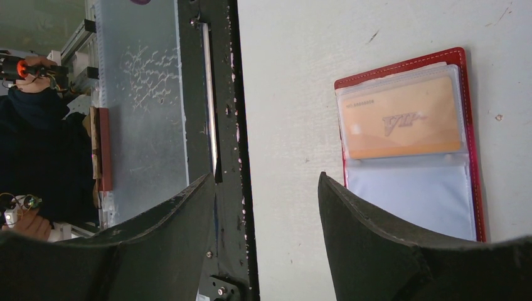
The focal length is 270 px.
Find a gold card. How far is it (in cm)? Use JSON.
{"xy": [399, 121], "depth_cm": 21.7}
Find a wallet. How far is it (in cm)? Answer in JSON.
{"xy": [411, 159], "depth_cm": 21.6}
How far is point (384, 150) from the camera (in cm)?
22.8
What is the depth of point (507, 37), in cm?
18.3
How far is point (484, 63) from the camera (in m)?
0.191
